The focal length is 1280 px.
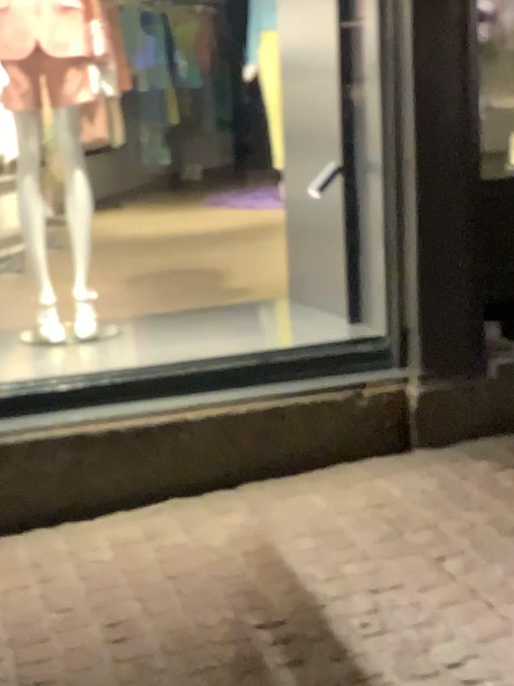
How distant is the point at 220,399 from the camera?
3.98 metres

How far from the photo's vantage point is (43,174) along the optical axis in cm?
443

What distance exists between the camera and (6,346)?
4270 millimetres

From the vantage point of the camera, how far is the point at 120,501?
3.90m

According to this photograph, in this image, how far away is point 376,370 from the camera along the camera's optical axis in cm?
418

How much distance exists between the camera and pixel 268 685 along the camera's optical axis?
9.09 ft

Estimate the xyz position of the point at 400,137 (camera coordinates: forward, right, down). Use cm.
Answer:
(405, 44, -64)

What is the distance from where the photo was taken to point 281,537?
3.56m

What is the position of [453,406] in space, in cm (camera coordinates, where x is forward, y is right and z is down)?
(412, 62, 20)

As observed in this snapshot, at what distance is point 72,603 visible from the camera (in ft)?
10.8

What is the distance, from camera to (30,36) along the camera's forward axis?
433 cm
